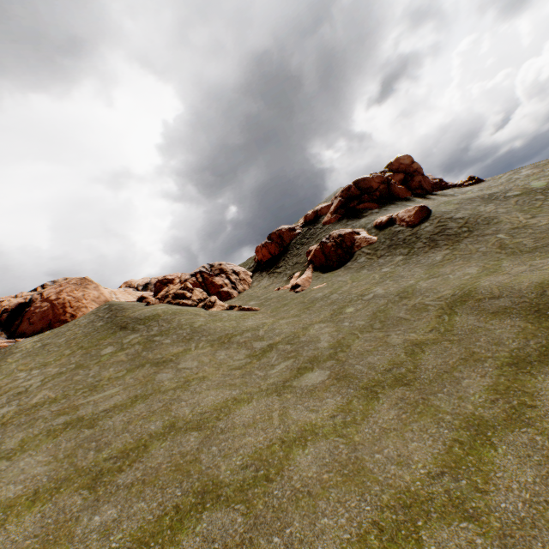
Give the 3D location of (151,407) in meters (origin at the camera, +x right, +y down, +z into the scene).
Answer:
(-4.87, 5.27, 10.85)

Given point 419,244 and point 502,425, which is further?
point 419,244

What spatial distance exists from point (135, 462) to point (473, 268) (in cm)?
1815

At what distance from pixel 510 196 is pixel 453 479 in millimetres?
25926

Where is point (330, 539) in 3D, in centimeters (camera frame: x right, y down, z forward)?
(108, 510, 529)

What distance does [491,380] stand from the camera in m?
8.29

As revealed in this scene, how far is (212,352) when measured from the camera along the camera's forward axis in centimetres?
1537

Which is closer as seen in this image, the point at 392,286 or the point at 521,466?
the point at 521,466

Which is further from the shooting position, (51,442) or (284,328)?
(284,328)

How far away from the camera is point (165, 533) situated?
19.9 ft

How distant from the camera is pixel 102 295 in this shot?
32406 millimetres

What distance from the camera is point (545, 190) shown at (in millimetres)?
21797

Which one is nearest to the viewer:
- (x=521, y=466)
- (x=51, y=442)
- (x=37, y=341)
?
(x=521, y=466)

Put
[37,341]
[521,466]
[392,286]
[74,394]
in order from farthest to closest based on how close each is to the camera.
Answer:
[37,341], [392,286], [74,394], [521,466]

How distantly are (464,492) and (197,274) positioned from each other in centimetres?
3194

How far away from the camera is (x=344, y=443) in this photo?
7.57 metres

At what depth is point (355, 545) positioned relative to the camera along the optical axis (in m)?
5.11

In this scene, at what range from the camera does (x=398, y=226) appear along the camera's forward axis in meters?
25.7

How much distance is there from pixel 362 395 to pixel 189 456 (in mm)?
5824

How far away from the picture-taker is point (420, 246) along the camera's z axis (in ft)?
71.3

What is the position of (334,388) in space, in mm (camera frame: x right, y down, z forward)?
(2236, 4264, 10297)

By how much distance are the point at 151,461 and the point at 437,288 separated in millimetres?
14754

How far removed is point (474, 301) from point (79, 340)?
25150 mm
